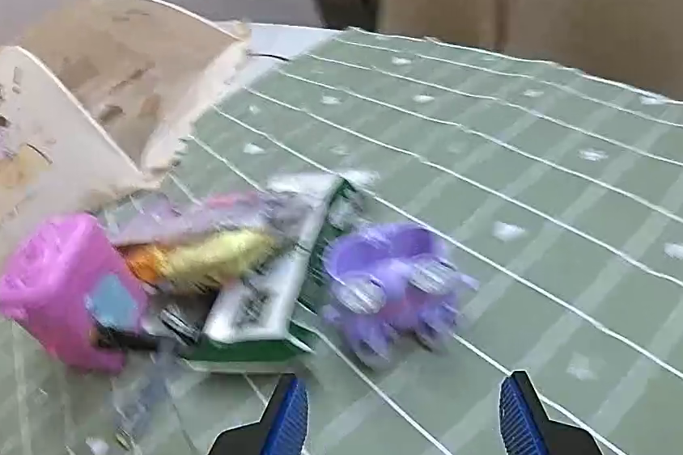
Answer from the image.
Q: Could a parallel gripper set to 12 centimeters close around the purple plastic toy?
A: Yes
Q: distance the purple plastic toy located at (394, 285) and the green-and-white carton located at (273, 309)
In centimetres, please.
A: 7.6 centimeters
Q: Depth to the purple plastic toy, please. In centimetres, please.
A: 23.9 centimeters
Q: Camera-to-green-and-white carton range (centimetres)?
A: 26.9 centimeters
